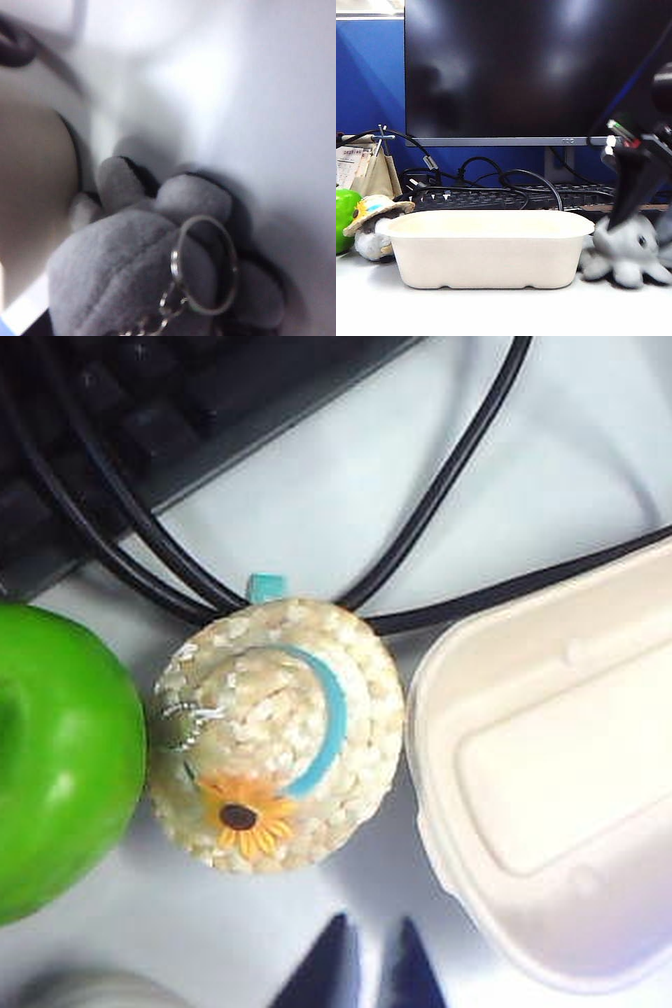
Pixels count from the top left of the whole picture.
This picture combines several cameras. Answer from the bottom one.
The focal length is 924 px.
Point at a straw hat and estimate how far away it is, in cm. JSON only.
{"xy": [277, 730], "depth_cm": 23.2}
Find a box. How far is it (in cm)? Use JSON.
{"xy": [610, 751], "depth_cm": 33.6}
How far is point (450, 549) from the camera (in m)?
0.342
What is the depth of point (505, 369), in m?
0.351
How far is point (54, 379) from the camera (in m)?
0.265
